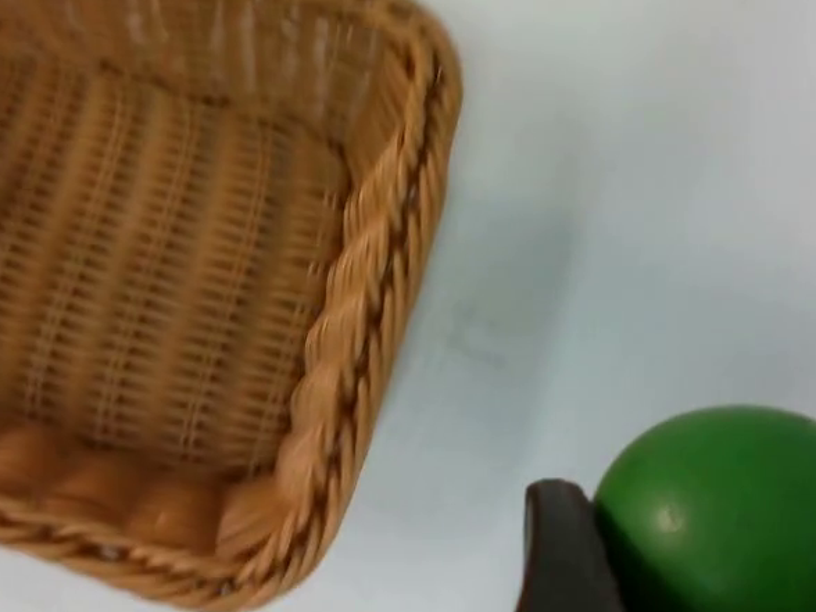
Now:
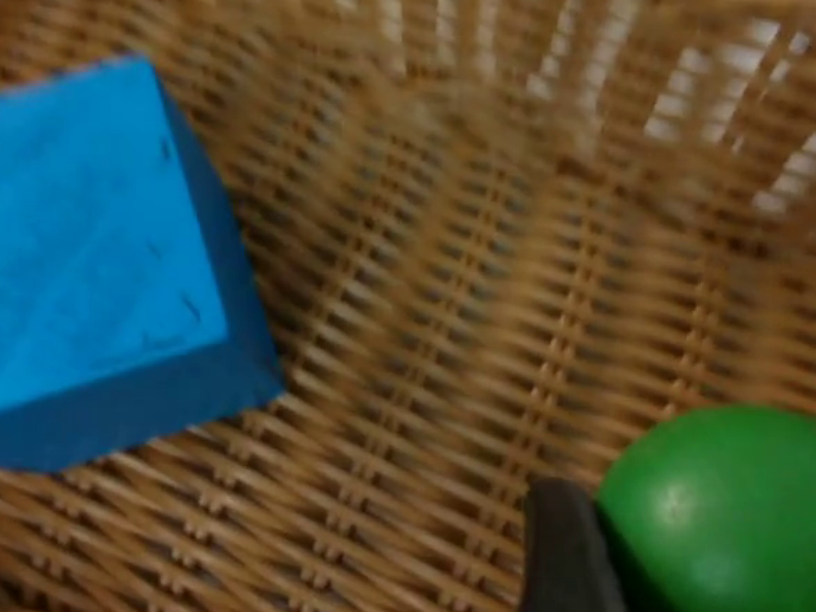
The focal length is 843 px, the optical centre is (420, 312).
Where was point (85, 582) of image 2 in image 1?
out of view
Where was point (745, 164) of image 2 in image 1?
[186, 49]
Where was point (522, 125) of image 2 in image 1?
[75, 43]
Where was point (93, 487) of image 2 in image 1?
out of view
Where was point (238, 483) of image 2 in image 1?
out of view
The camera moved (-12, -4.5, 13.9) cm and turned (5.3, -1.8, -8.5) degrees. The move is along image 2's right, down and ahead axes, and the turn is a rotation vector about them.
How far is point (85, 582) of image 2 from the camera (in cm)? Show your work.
In image 1: out of view, so can't triangulate
Estimated depth ≈ 15.5 cm
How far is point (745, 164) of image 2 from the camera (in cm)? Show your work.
In image 1: (186, 49)
Lens distortion: small
Corrected for the turn = (186, 49) rotated by (-5.3, 1.8, 8.5) degrees = (254, 105)
Shift in x = 254 - 745 = -491 px
Pixels from centre = 254 - 420 = -166 px
Depth = (focal length × move right - pixels from centre × move ahead) / shift = (843 × (-12) - (-166) × 13.9) / (-491) = (-10116 - (-2307.4)) / (-491) = -7808.6 / (-491) = 15.9 cm
